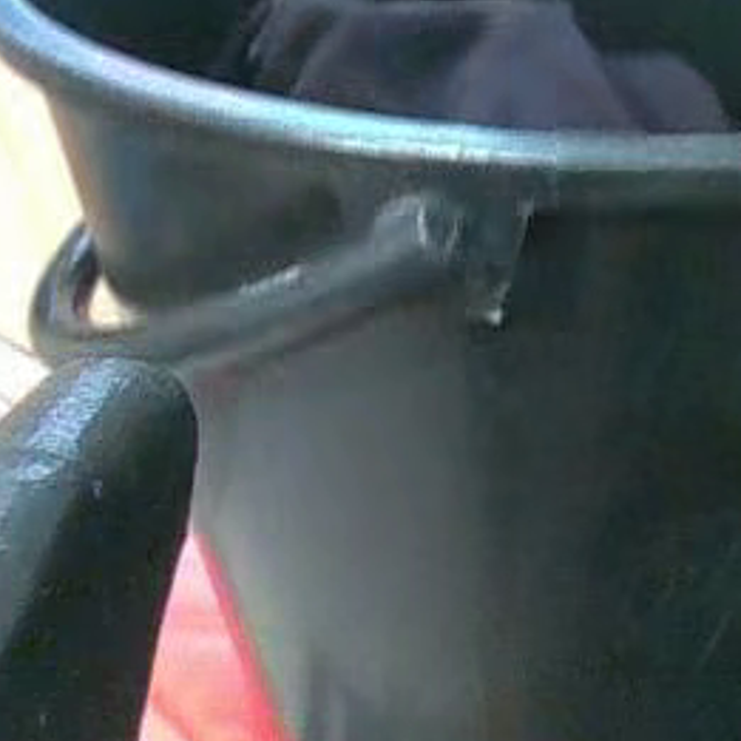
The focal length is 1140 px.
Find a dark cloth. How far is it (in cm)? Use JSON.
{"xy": [404, 38], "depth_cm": 36.0}
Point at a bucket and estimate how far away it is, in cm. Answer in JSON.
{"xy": [543, 356], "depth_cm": 21.0}
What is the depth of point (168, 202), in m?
0.214
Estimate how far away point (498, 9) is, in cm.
36.8
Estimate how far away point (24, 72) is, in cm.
21.3
